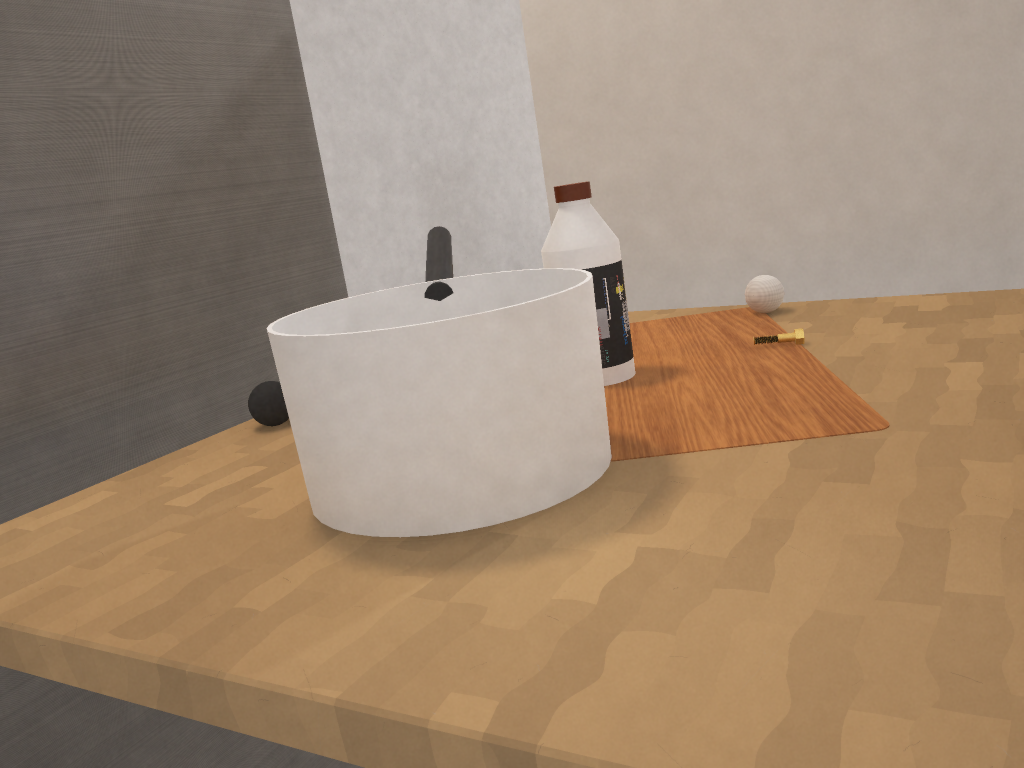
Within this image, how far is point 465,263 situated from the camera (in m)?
5.066

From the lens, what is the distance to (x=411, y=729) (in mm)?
314

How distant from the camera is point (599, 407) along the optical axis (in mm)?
520

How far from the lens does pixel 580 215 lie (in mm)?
707

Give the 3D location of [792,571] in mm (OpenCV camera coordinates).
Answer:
(120, 80, 375)

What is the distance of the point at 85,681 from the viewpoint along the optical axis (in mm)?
422

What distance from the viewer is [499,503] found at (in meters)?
0.471

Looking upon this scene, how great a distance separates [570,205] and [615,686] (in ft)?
1.548

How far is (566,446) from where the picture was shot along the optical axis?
0.488m

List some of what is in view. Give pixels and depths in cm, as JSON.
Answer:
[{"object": "bolt", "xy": [783, 338], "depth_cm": 76.3}, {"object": "ball", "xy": [764, 294], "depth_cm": 89.5}]

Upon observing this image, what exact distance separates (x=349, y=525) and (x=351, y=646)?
12.7 centimetres

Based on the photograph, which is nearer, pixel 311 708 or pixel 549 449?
pixel 311 708

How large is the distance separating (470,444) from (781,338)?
40.5 centimetres

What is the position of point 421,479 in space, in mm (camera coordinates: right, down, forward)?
(-48, 51, 464)

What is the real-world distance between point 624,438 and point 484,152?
478.6 centimetres

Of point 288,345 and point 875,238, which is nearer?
point 288,345

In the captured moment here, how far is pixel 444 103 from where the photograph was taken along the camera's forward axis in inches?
192.53
